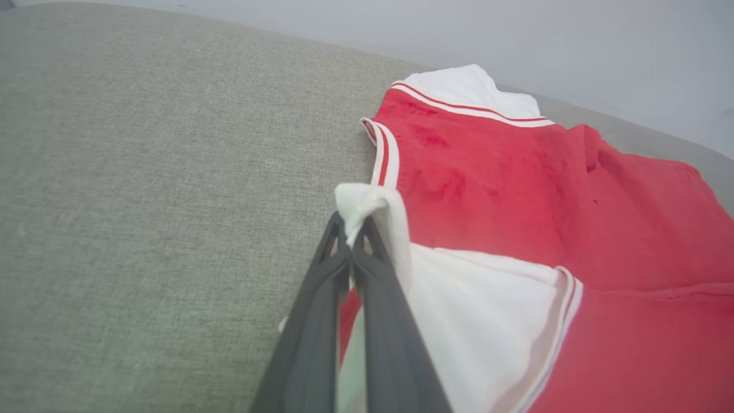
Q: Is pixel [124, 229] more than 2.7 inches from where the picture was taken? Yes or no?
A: Yes
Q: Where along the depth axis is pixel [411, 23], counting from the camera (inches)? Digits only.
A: 17.1
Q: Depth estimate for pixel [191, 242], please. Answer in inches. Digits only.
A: 5.6
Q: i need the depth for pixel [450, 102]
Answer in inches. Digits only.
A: 10.6
